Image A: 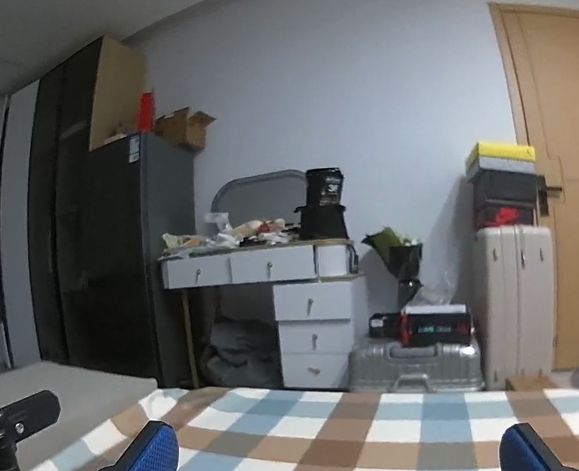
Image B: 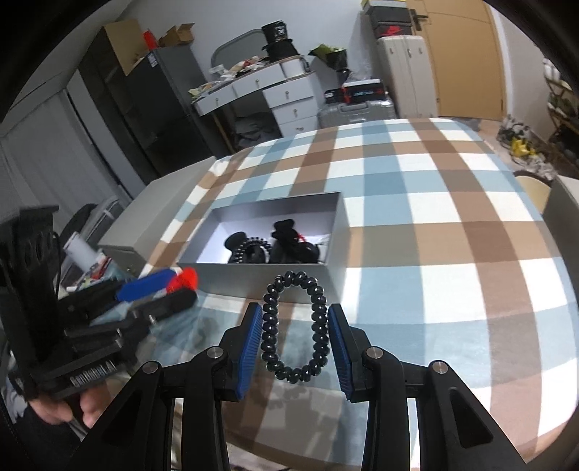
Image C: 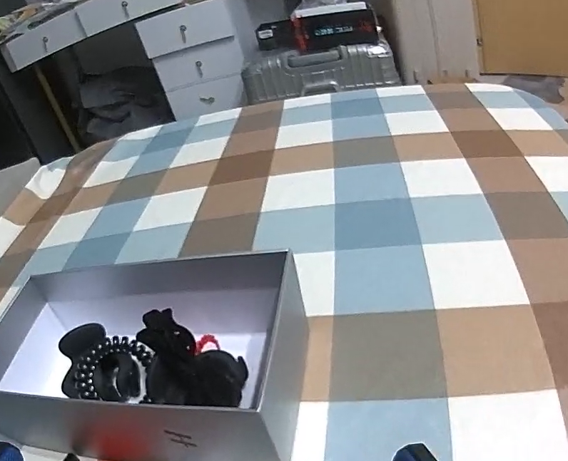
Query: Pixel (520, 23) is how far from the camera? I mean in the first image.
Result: 5.6 ft.
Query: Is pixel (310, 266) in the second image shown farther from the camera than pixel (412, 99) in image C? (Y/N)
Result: N.
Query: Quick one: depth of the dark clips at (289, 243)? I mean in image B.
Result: 0.7 ft.
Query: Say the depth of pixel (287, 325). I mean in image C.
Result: 0.7 ft.
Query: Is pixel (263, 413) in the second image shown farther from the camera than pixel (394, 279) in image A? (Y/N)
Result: N.
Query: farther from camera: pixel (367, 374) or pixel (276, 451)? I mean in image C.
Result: Pixel (367, 374).
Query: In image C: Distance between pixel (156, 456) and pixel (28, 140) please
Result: 6.3 ft.
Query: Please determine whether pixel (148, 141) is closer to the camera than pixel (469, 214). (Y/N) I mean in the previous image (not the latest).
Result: N.
